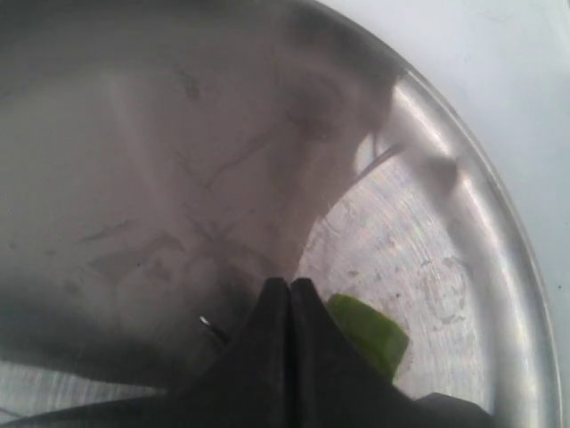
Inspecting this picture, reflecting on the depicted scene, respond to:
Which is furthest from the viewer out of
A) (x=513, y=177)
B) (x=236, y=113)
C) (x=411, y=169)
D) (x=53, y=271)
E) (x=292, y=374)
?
(x=513, y=177)

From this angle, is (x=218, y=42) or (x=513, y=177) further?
(x=513, y=177)

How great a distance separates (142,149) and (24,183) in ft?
0.106

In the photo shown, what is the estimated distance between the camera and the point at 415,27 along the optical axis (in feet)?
0.727

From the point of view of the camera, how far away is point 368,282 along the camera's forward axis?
0.163 metres

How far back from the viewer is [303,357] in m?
0.079

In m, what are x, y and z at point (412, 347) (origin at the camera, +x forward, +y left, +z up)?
(0.166, -0.049, -0.057)

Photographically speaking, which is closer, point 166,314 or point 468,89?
point 166,314

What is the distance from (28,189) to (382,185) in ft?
0.410

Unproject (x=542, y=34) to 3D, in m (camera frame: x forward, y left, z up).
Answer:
(0.286, -0.168, 0.103)

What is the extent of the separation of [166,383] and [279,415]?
6.8cm

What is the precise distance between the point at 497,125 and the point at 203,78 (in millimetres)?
165

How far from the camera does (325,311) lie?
0.096 meters

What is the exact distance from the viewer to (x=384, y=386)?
7.0cm

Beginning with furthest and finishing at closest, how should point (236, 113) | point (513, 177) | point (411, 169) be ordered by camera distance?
point (513, 177) > point (411, 169) > point (236, 113)

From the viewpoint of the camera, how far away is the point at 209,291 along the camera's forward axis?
5.18 inches

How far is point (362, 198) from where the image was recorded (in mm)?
172

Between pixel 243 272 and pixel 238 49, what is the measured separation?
0.259ft

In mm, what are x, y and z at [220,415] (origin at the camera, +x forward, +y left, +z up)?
(61, 9, -30)

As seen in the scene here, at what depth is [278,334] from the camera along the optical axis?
3.41 inches

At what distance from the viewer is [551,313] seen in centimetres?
21.4

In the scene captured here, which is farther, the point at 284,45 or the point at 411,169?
the point at 411,169

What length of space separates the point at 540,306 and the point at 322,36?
0.153m
